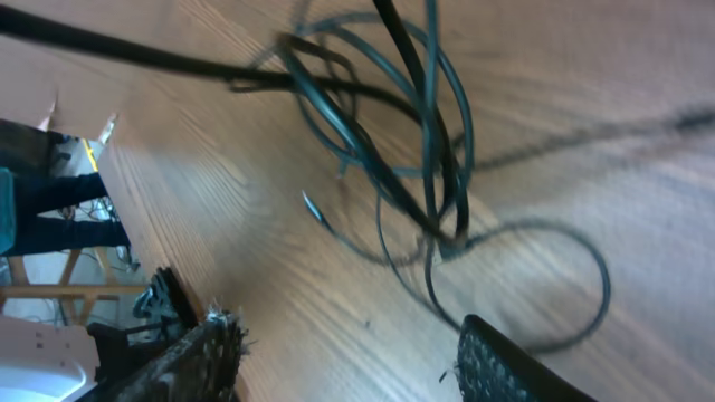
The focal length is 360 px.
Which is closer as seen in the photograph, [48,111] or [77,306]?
[48,111]

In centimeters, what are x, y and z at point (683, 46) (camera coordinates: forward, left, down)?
(25.8, -23.6, -11.0)

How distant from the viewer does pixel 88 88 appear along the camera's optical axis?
28.57 inches

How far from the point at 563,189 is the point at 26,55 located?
86.6 cm

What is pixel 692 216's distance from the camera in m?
0.241

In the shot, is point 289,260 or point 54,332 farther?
point 289,260

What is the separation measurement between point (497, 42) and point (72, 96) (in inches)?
31.37

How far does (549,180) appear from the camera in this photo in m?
0.293

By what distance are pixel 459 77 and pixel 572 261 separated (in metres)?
0.193

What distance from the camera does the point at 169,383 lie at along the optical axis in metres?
0.061

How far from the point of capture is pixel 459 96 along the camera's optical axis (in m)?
0.343

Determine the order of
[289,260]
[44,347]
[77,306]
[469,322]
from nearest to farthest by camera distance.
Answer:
[469,322]
[44,347]
[289,260]
[77,306]

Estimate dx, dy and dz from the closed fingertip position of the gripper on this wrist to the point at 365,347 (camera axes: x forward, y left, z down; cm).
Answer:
(26.6, -1.2, 11.4)

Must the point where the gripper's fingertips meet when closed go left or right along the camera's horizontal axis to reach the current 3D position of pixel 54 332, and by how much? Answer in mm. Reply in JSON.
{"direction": "left", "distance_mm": 271}

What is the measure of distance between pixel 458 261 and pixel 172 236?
46.9 cm

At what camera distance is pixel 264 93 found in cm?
51.3

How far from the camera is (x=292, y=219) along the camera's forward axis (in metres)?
0.444

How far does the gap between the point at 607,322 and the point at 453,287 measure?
0.114 meters

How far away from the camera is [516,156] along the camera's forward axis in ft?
1.017

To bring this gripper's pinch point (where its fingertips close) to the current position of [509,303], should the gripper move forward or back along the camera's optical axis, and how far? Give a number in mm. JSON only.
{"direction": "forward", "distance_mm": 200}

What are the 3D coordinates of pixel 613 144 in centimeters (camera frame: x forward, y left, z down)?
(27.2, -19.7, -4.1)

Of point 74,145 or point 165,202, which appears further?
point 74,145

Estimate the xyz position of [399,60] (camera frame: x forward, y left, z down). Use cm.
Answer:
(39.3, -4.9, -15.0)

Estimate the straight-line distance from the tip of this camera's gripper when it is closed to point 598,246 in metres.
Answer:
0.251

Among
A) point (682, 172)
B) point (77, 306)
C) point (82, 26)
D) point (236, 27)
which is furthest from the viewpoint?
point (77, 306)

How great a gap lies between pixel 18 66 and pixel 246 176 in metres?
0.511

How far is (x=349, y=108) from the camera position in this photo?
0.421m
